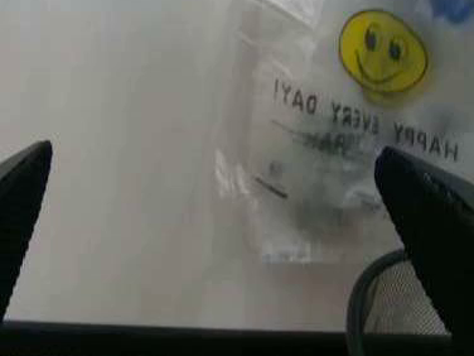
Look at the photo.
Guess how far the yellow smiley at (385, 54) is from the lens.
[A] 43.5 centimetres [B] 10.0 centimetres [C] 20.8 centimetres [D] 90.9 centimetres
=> [A] 43.5 centimetres
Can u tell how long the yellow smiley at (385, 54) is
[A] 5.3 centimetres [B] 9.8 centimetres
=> [B] 9.8 centimetres
